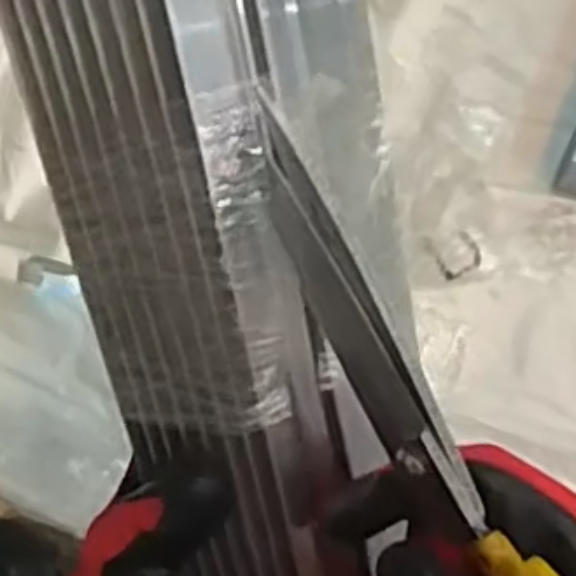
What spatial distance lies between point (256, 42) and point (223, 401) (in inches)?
4.12

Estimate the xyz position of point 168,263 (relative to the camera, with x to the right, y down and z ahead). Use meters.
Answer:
(-0.034, -0.007, 0.291)

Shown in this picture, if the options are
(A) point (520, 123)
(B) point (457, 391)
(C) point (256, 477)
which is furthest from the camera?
(A) point (520, 123)

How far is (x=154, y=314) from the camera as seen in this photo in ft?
0.996

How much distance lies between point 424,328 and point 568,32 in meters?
0.325

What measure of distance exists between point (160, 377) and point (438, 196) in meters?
0.549

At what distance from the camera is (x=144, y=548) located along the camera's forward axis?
0.329 metres

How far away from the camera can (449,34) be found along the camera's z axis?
93.2 cm

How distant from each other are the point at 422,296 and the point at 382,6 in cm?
28.4

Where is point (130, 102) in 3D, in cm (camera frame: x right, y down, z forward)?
(-4.2, -4.9, 27.1)

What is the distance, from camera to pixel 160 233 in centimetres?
28.7

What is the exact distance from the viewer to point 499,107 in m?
0.923

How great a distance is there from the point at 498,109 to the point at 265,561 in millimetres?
671

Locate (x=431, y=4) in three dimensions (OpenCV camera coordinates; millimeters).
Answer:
(130, -256, 933)

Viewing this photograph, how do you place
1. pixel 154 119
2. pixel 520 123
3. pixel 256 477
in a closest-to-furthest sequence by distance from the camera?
pixel 154 119 < pixel 256 477 < pixel 520 123

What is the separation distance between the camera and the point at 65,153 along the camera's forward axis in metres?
0.290

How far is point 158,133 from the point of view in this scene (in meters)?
0.270

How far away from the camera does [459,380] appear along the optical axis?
2.684ft

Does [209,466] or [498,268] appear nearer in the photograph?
[209,466]

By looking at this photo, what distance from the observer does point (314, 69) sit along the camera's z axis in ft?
0.944

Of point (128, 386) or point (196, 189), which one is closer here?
point (196, 189)

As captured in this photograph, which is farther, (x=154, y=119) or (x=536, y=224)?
(x=536, y=224)

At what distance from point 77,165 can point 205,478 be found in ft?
0.340
